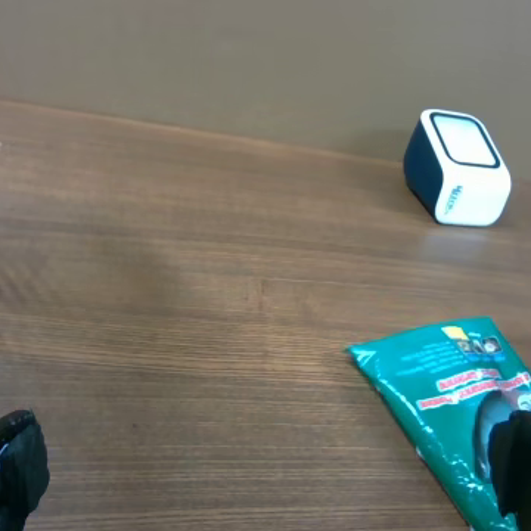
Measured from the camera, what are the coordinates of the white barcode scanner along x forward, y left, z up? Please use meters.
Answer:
[0.511, -0.190, 0.112]
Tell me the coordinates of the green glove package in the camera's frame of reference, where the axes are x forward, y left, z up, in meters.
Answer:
[0.324, -0.115, -0.070]
